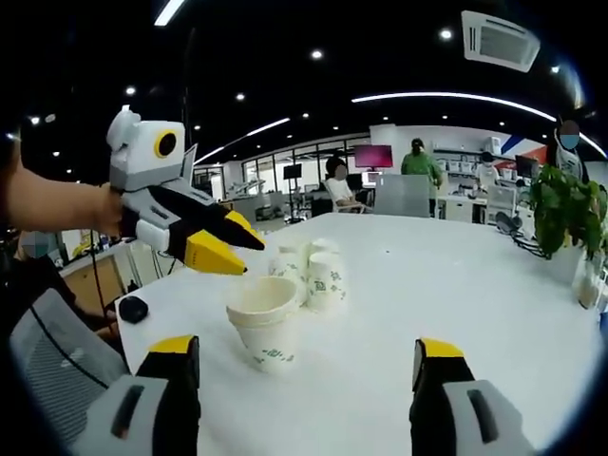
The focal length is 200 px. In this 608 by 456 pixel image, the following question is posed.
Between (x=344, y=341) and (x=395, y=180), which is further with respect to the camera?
(x=395, y=180)

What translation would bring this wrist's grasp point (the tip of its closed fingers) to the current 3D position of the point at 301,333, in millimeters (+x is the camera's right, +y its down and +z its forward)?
(-16, 70, 134)

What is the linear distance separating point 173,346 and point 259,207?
539.4 centimetres

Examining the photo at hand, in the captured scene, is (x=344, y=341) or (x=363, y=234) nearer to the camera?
(x=344, y=341)

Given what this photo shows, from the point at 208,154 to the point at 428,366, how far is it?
625.3 centimetres

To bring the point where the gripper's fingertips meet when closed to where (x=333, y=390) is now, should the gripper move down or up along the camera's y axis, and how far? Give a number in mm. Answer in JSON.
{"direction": "down", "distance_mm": 96}

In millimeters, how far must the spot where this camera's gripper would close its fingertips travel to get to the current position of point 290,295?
76

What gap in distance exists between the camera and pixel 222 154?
5.170 meters

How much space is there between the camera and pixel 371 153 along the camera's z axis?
2.679 metres

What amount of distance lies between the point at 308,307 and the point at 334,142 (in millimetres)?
5712

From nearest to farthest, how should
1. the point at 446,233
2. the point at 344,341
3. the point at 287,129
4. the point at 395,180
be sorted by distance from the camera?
the point at 344,341 < the point at 446,233 < the point at 395,180 < the point at 287,129

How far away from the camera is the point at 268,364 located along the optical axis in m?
0.182

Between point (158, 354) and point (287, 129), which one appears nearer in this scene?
point (158, 354)

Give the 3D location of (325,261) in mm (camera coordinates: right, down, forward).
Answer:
(30, 25, 291)

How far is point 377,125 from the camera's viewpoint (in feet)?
13.748

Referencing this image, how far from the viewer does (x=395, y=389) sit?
15.1 cm

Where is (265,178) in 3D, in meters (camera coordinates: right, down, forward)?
(-1.128, -1.898, 5.414)

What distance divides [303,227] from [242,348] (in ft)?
2.388

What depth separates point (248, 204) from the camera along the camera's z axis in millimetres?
5053

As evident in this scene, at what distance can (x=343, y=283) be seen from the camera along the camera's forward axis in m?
0.294

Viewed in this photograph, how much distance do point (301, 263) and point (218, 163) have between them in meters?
5.943

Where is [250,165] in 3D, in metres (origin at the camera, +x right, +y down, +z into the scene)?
(-1.597, -2.302, 5.369)

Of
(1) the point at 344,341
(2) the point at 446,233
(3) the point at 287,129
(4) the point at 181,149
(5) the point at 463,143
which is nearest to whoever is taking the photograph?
(4) the point at 181,149

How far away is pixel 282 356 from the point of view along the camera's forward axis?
0.592 feet

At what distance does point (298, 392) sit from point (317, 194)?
188.08 inches

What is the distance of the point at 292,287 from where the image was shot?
19.9cm

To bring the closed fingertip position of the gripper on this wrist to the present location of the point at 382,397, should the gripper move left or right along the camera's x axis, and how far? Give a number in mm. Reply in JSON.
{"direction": "right", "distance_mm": 66}
